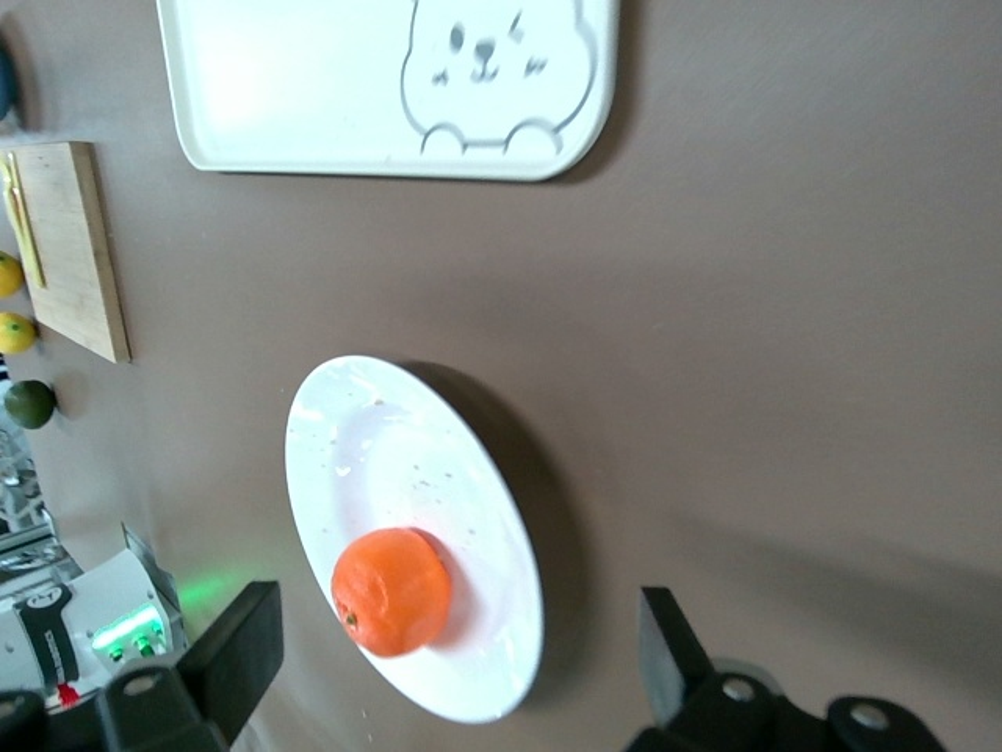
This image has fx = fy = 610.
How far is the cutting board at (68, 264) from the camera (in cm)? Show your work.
Real span ≈ 23.4 cm
Edges: (46, 144), (83, 345)
Span in pixels = √((83 − 46)² + (345 − 144)²) = 204 px
Depth = focal length × real span / span in pixels = 610 × 23.4 / 204 = 70.0 cm
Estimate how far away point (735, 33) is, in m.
0.203
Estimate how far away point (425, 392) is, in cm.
30.3
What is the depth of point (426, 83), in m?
0.296
